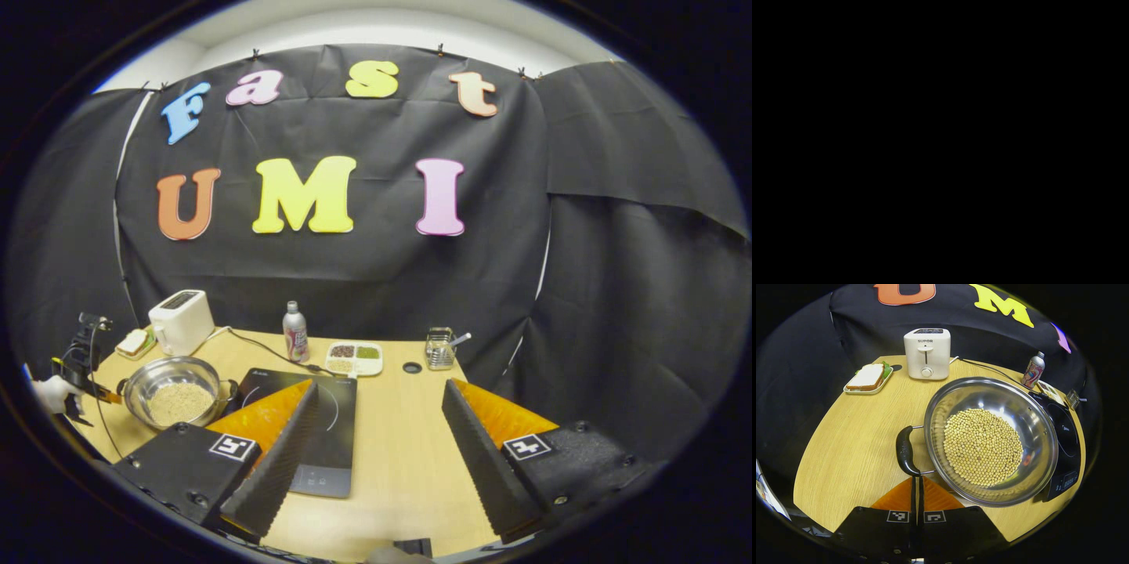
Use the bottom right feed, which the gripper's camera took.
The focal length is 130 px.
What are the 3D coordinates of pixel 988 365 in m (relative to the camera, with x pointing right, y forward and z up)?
(0.211, 0.464, 0.288)

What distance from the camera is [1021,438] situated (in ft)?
0.782

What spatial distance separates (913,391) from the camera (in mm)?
311

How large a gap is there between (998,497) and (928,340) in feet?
1.196

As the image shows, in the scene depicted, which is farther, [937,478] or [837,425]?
[837,425]

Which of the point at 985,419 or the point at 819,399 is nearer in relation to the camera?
the point at 985,419

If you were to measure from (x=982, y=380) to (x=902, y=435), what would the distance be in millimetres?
201

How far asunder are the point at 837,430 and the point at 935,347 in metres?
0.326

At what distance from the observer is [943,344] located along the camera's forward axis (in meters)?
0.242

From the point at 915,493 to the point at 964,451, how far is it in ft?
0.447

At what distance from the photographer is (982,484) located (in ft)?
0.597

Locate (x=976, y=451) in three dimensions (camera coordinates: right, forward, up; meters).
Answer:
(0.065, 0.220, -0.057)

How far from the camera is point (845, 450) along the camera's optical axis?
0.190 m

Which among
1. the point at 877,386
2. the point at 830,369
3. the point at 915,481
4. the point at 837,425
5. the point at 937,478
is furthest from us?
the point at 830,369

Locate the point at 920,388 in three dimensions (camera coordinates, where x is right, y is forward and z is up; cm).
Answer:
(-5.6, 32.2, 11.0)

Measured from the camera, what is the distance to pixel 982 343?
44.9 centimetres

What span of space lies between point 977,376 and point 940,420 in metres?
0.134

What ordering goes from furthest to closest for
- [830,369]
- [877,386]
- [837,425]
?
[830,369]
[877,386]
[837,425]

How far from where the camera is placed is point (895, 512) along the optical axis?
0.200 feet

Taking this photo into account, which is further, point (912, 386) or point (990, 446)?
point (912, 386)

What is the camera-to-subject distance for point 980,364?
44.1 centimetres

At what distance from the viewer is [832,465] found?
16.4 centimetres

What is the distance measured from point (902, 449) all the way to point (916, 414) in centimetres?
13.4
